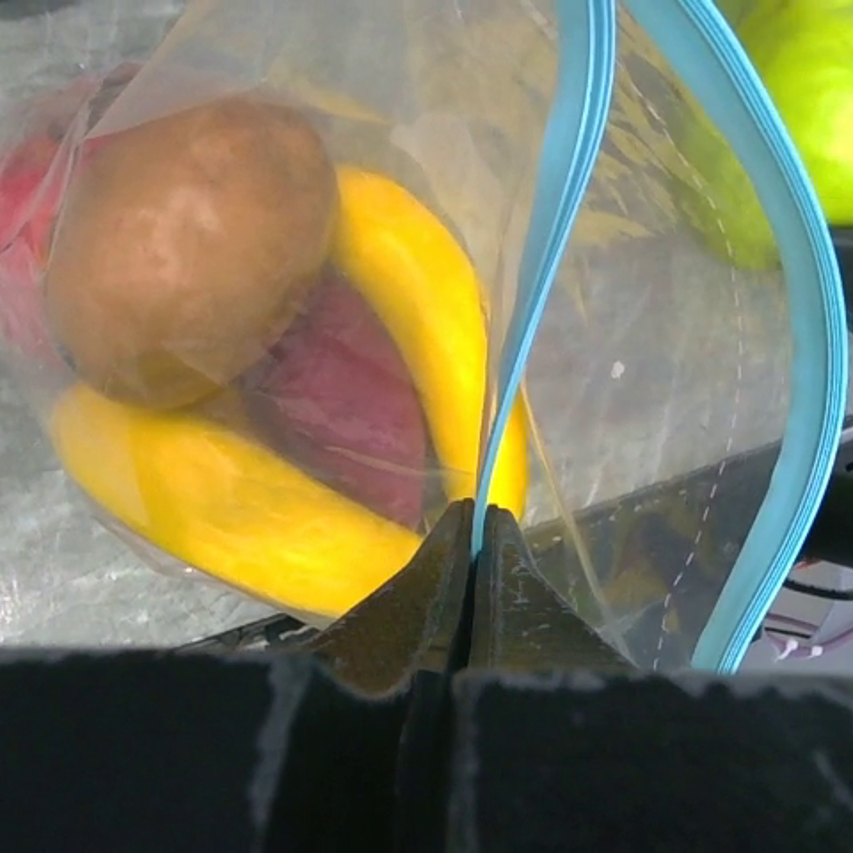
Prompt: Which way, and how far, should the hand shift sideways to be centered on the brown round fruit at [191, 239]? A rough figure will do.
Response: Left 74 mm.

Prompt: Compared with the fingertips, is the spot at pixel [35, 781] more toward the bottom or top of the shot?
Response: Bottom.

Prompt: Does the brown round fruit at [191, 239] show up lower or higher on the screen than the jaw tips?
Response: Higher.

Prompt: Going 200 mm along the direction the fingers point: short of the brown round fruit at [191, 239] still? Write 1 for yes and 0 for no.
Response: 0

